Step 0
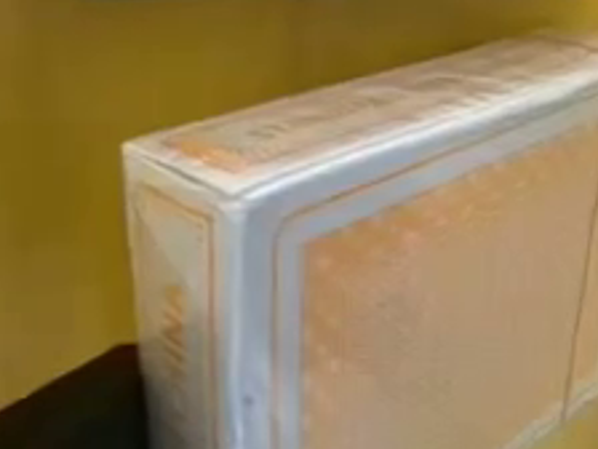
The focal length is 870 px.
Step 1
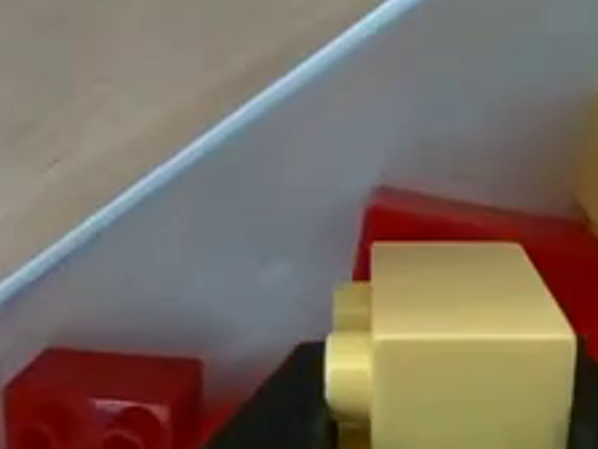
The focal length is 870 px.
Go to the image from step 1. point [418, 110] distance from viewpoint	153mm
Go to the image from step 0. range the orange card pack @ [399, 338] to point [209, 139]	33mm
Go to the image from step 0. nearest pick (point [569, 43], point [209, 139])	point [209, 139]
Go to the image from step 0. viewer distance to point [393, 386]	106mm
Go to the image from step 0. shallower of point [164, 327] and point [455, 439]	point [164, 327]
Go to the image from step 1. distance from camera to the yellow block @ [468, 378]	85mm
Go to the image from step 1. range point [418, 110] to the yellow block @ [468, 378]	77mm
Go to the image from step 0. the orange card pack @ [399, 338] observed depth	104mm
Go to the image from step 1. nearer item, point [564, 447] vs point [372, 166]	point [564, 447]
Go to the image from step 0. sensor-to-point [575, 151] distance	113mm
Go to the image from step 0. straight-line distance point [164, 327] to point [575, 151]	58mm
